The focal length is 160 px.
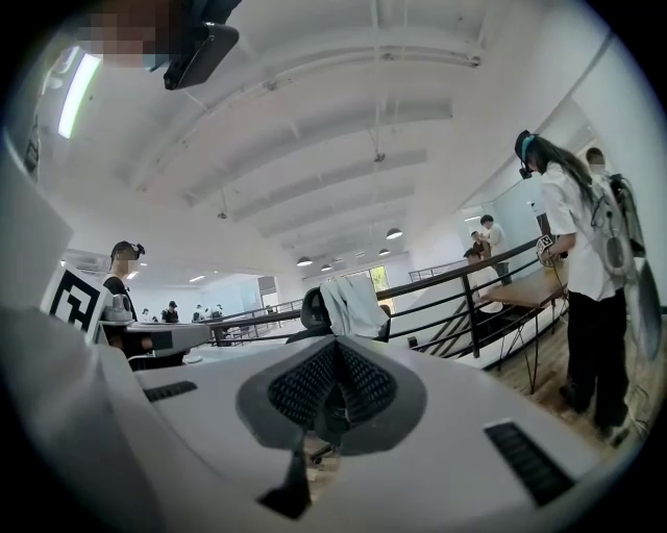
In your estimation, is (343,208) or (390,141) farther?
(343,208)

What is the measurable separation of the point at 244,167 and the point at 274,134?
0.975 m

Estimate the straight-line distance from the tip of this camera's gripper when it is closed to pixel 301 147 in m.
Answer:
3.465

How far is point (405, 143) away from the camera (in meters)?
2.850

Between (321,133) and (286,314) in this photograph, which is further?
(321,133)

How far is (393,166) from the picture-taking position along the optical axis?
11.745 feet

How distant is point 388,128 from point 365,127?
0.473 meters

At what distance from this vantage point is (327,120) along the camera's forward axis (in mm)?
2164

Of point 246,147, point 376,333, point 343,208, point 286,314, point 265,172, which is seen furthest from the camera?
point 343,208

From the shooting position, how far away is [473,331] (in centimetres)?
117.0

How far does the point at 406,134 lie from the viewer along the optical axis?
2.617m

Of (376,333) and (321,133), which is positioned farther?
(321,133)

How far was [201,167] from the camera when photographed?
223.7 centimetres

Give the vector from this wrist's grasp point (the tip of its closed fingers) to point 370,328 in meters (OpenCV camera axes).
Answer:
(0.130, 0.188, 0.426)

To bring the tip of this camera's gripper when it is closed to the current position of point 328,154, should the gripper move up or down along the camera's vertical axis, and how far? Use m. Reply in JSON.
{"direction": "up", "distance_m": 2.342}

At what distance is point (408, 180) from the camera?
4.192 metres

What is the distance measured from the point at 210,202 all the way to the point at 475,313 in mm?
5154

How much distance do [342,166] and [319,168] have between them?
0.549m

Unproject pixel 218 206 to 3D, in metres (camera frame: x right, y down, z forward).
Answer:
(-3.015, -1.402, 3.357)

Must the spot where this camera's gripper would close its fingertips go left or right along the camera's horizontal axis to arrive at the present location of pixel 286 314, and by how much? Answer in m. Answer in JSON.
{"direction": "left", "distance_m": 0.539}

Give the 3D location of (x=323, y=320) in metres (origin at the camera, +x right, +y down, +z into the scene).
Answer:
(-0.052, 0.244, 0.627)

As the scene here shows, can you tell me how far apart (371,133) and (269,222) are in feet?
12.874

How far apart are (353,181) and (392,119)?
6.331ft

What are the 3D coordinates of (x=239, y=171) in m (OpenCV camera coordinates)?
(-2.043, -1.901, 2.741)

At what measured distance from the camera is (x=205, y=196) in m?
2.905

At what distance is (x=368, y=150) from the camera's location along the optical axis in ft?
9.926

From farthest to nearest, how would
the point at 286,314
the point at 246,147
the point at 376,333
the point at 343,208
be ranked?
the point at 343,208 > the point at 246,147 > the point at 286,314 > the point at 376,333
